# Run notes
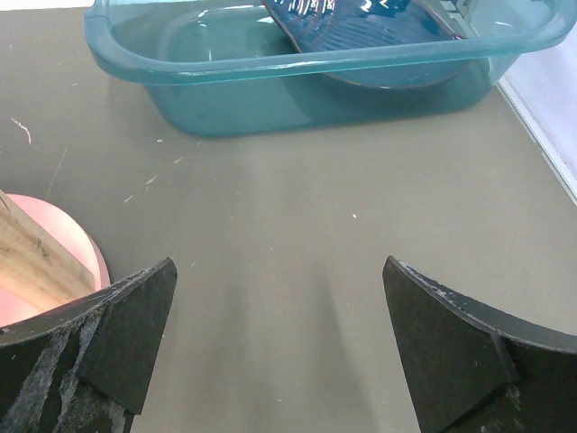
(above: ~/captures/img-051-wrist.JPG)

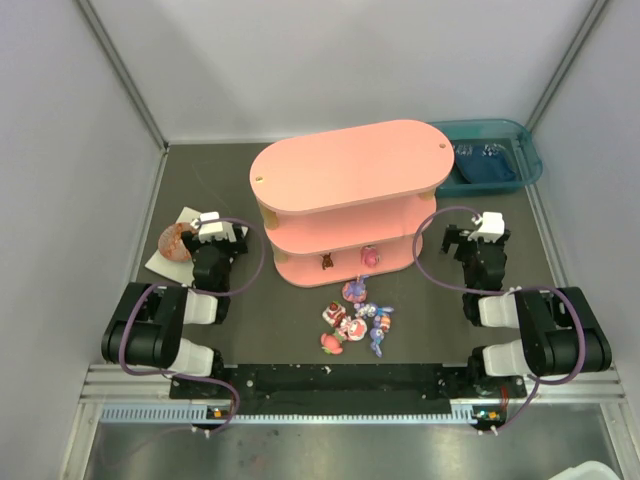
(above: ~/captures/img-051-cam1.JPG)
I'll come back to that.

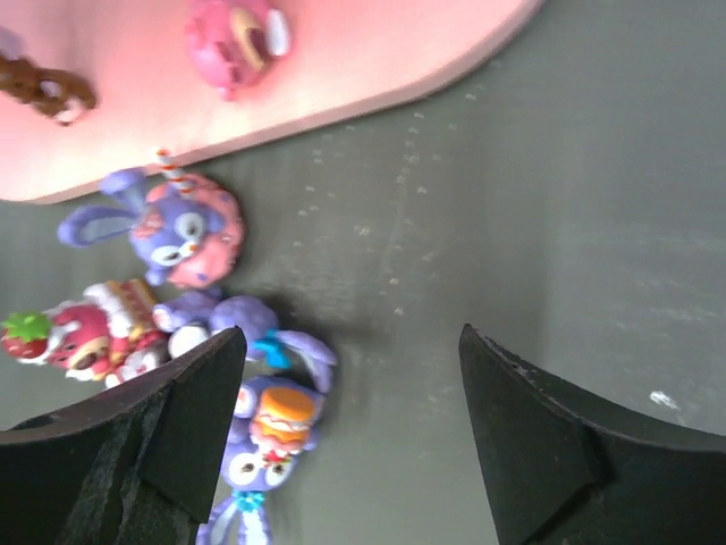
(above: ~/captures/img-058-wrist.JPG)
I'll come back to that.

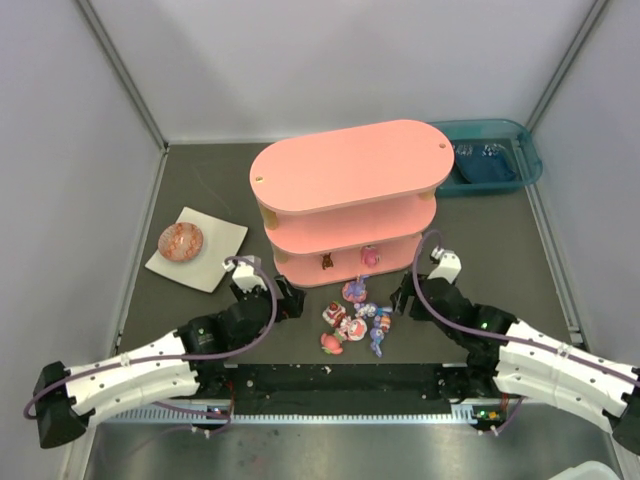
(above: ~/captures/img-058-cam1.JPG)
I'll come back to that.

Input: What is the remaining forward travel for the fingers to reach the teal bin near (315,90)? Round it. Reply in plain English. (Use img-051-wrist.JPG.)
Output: Something like 16 centimeters.
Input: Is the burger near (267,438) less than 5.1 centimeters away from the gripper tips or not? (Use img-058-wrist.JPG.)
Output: No.
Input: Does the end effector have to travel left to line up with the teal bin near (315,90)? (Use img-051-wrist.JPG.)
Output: No.
